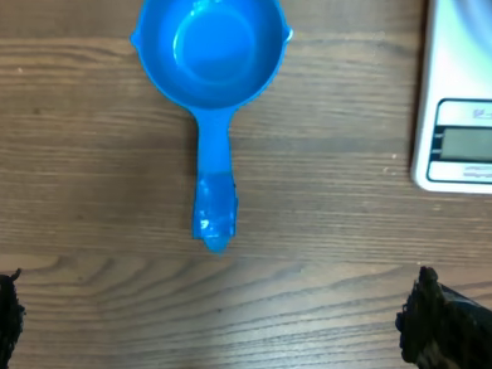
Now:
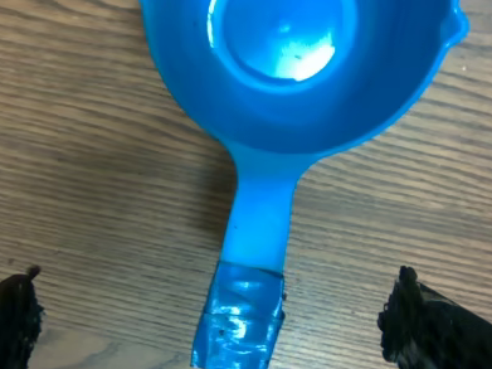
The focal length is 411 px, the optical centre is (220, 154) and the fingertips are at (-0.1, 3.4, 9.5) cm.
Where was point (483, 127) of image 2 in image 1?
[341, 84]
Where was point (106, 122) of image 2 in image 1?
[126, 120]
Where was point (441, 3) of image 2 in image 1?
[278, 23]
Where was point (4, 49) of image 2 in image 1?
[62, 89]
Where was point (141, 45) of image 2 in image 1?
[140, 73]
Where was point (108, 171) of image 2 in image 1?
[131, 149]
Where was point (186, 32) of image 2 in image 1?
[163, 59]
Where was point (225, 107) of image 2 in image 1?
[188, 95]
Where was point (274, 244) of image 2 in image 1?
[223, 157]
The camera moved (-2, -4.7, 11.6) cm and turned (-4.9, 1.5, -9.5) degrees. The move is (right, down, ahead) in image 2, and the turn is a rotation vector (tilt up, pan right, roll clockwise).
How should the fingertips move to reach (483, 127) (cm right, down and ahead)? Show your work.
In image 1: (341, 84)
Lens distortion: small
Without the rotation = (341, 84) rotated by (4.9, -1.5, 9.5) degrees = (344, 68)
Disparity in x = 344 - 483 = -139 px
Pixels from centre = 344 - 220 = 124 px
Depth = (focal length × move right - pixels from centre × move ahead) / disparity = (411 × (-2) - 124 × 11.6) / (-139) = (-822 - 1438.4) / (-139) = -2260.4 / (-139) = 16.3 cm
Right of the camera ≈ 10.6 cm
Down from the camera ≈ -1.1 cm
Offset = (right, down, depth) - fingertips = (10.6, -1.1, 16.3) - (-0.1, 3.4, 9.5) = (10.7, -4.5, 6.8) cm
Between the fingers? no
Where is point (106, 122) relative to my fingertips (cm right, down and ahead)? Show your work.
In image 1: (126, 120)
Lens distortion: small
Without the rotation = (126, 120) rotated by (4.9, -1.5, 9.5) degrees = (123, 68)
Disparity in y = 68 - 122 = -54 px
Pixels from centre = 68 - 154 = -86 px
Depth = (focal length × move down - pixels from centre × move ahead) / disparity = (411 × (-4.7) - (-86) × 11.6) / (-54) = (-1931.7 - (-997.6)) / (-54) = -934.1 / (-54) = 17.3 cm
Right of the camera = (x - centre x) × depth / focal length = (106 - 220) × 17.3 / 411 = -4.8 cm
Down from the camera = (y - centre y) × depth / focal length = (122 - 154) × 17.3 / 411 = -1.3 cm
Offset = (right, down, depth) - fingertips = (-4.8, -1.3, 17.3) - (-0.1, 3.4, 9.5) = (-4.7, -4.7, 7.8) cm
Between the fingers? no
